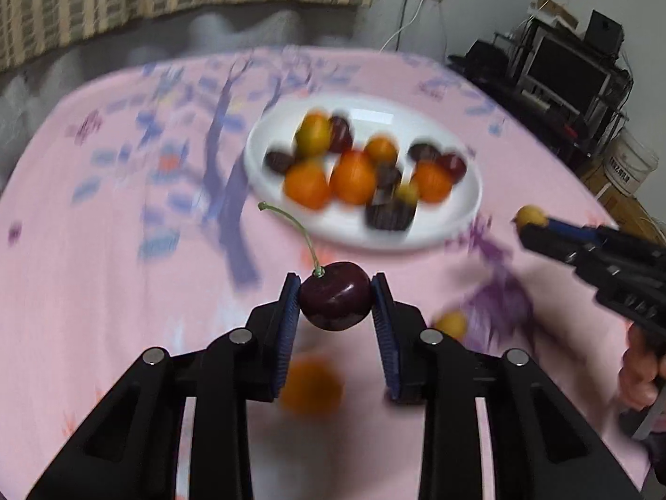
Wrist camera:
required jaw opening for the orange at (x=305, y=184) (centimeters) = 3.6
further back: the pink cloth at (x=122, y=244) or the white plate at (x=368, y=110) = white plate
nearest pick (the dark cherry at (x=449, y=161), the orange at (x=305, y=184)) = orange
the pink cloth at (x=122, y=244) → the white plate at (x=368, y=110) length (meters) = 0.339
